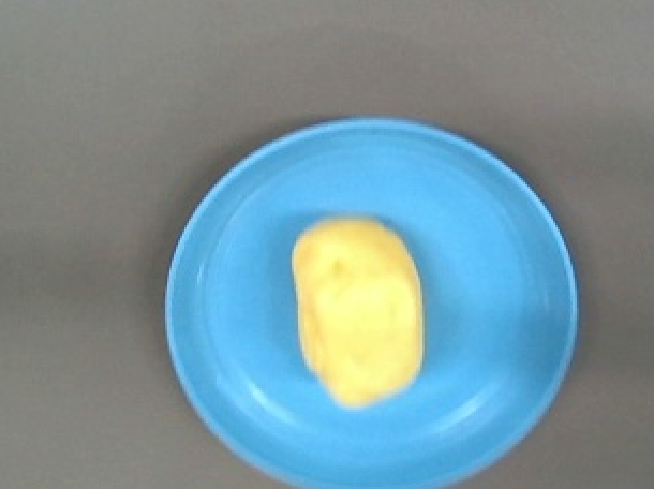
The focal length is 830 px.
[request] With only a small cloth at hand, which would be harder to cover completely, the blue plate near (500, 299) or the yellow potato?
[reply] the blue plate
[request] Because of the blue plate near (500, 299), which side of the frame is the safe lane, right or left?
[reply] left
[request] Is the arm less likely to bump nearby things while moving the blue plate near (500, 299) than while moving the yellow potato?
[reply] no
